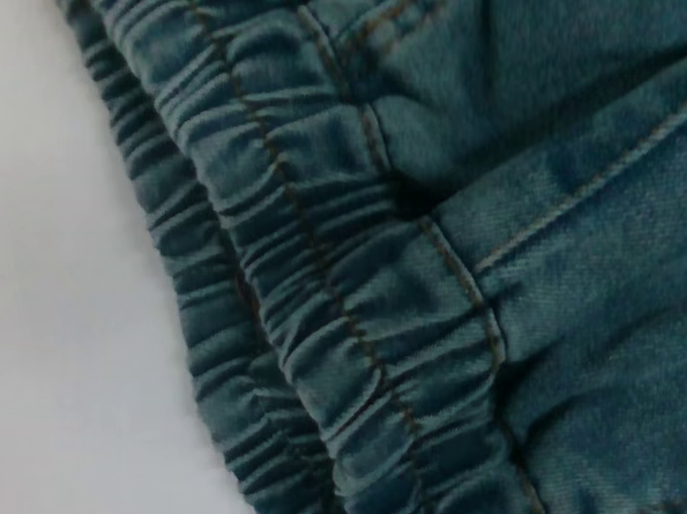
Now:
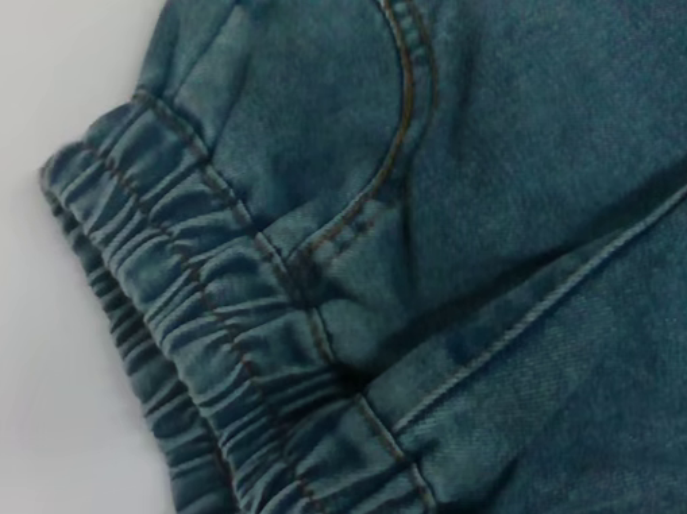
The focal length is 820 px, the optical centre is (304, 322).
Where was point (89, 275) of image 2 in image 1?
[85, 52]
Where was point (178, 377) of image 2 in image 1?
[196, 177]
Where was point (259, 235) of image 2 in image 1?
[302, 8]
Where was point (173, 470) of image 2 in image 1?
[183, 297]
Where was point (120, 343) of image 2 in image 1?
[122, 139]
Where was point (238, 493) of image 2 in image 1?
[266, 324]
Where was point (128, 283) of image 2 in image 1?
[136, 57]
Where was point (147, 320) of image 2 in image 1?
[159, 104]
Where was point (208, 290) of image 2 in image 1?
[236, 72]
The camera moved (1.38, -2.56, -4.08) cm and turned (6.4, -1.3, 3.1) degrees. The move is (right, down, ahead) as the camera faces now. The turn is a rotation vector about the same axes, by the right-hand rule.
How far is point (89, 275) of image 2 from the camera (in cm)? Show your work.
Same point in image 1: (85, 52)
Lens distortion: small
Without the rotation = (85, 52) rotated by (-6.4, 1.3, -3.1) degrees = (99, 163)
Disparity in y = 163 - 275 = -112 px
Pixels from centre = 163 - 322 = -159 px
Depth = (focal length * move down - pixels from centre * move ahead) / disparity = (820 * (-2.56) - (-159) * (-4.08)) / (-112) = (-2099.2 - 648.72) / (-112) = -2747.92 / (-112) = 24.5 cm
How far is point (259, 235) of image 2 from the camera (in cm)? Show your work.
Same point in image 1: (302, 8)
Lens distortion: small
Without the rotation = (302, 8) rotated by (-6.4, 1.3, -3.1) degrees = (306, 109)
Disparity in y = 109 - 235 = -126 px
Pixels from centre = 109 - 322 = -213 px
Depth = (focal length * move down - pixels from centre * move ahead) / disparity = (820 * (-2.56) - (-213) * (-4.08)) / (-126) = (-2099.2 - 869.04) / (-126) = -2968.24 / (-126) = 23.6 cm
